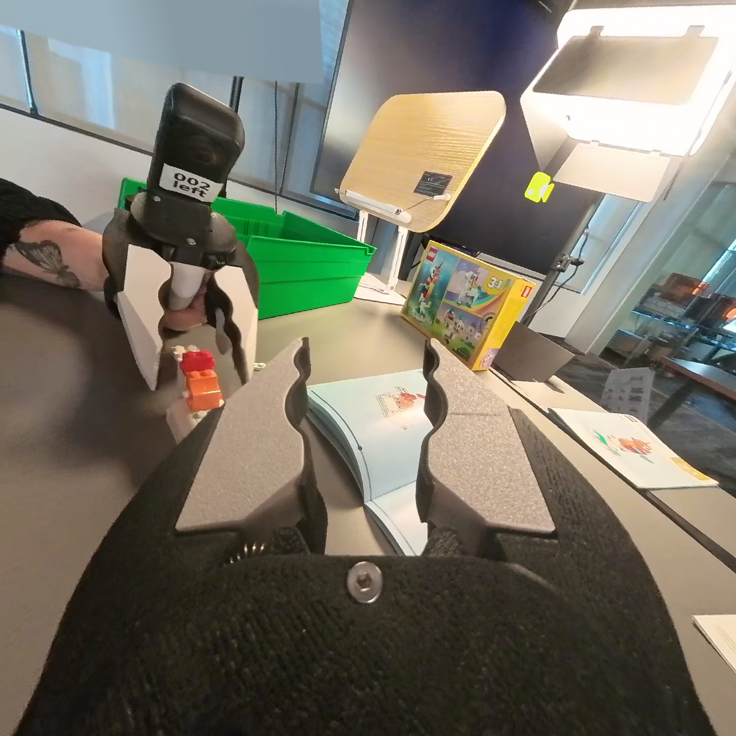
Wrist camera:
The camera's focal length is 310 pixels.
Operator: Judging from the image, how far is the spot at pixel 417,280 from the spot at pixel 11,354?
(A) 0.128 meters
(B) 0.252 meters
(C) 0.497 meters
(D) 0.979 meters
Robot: C
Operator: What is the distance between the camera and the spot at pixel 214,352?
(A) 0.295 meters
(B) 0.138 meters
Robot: A
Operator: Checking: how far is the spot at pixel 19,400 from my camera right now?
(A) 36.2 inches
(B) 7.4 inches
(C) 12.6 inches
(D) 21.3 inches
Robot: B
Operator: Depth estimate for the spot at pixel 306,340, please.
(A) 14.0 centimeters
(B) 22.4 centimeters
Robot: A
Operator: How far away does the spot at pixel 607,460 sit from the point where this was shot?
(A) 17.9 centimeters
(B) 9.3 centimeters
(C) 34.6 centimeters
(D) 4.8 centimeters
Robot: C
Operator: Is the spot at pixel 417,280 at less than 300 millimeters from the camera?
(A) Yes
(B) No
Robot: B
